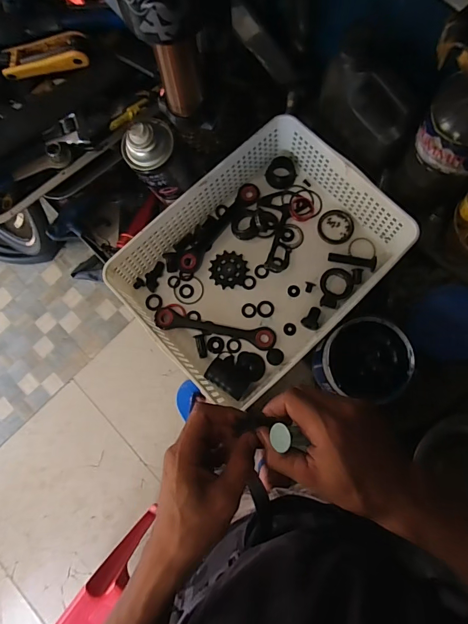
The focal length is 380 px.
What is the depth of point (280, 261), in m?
0.474
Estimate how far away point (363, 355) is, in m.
0.452
